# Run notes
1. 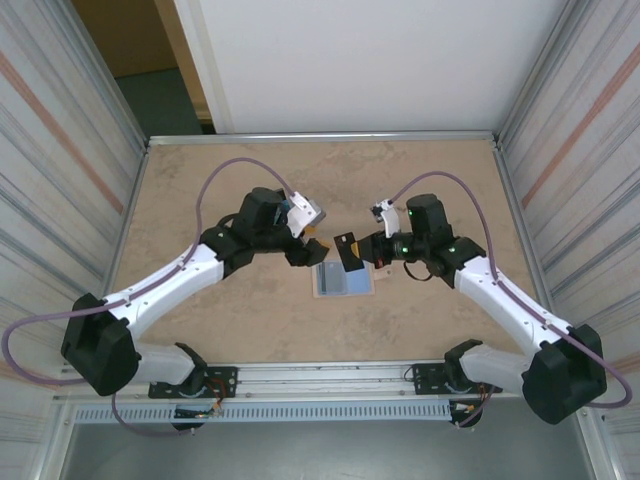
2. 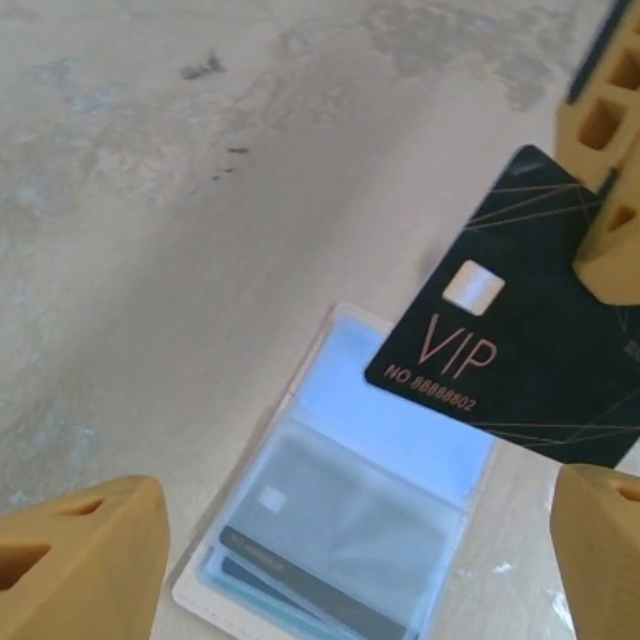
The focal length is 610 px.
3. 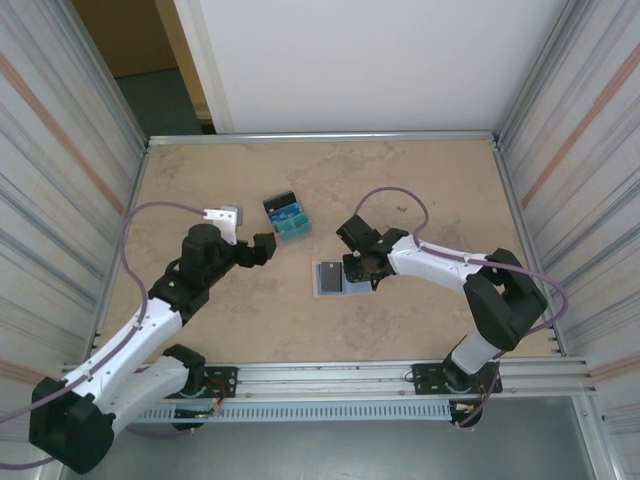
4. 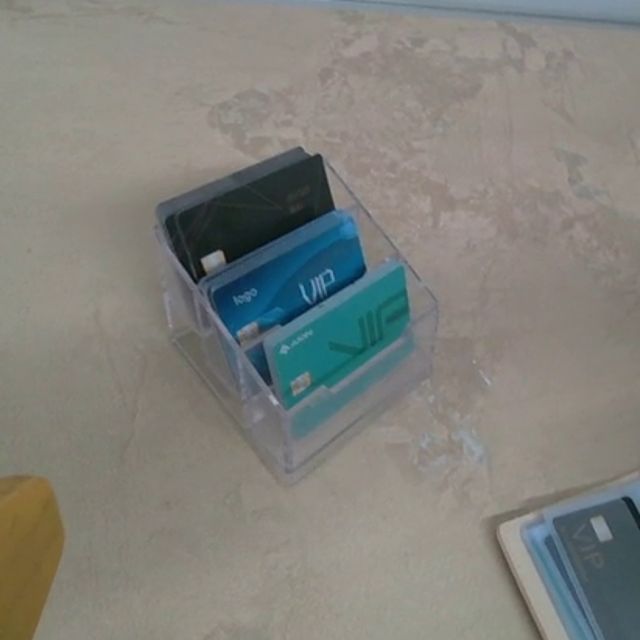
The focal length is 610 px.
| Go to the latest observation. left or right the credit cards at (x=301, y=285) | left |
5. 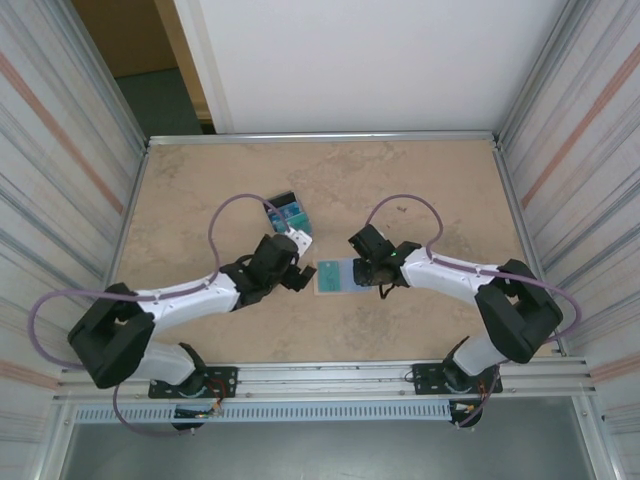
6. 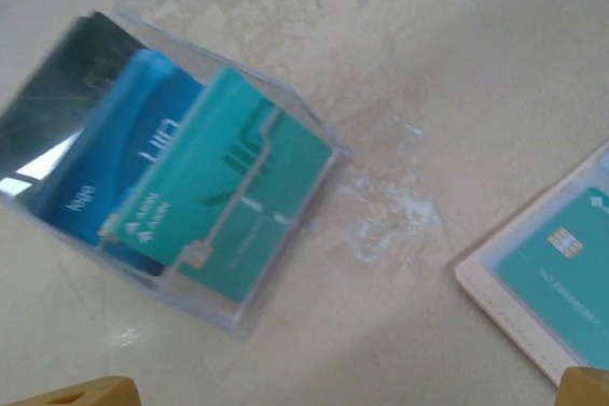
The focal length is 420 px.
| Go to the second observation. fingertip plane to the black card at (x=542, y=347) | 4.0 centimetres |
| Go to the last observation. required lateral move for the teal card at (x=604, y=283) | right |
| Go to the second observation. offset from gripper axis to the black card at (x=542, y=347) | 4.0 centimetres to the right / 0.1 centimetres up |
